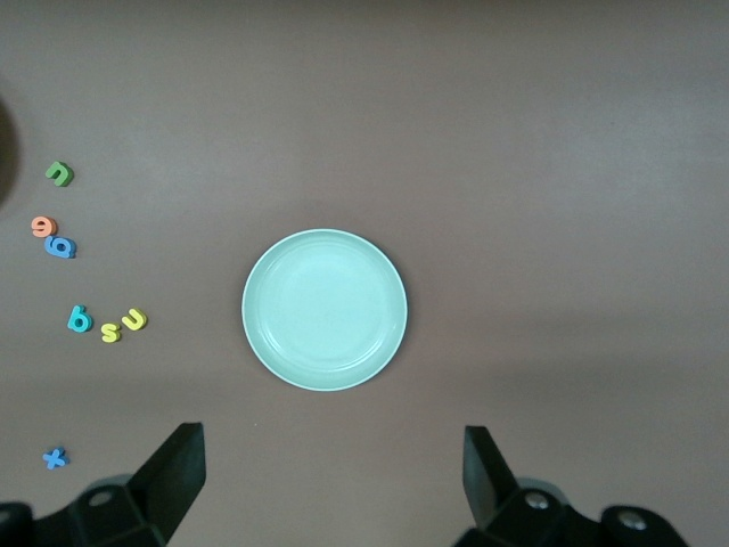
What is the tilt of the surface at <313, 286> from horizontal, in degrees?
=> 1
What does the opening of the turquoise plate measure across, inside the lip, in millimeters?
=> 188
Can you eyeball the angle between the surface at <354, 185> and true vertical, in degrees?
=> 90
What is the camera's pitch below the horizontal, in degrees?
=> 84
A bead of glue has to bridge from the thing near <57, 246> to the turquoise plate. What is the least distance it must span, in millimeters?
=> 221
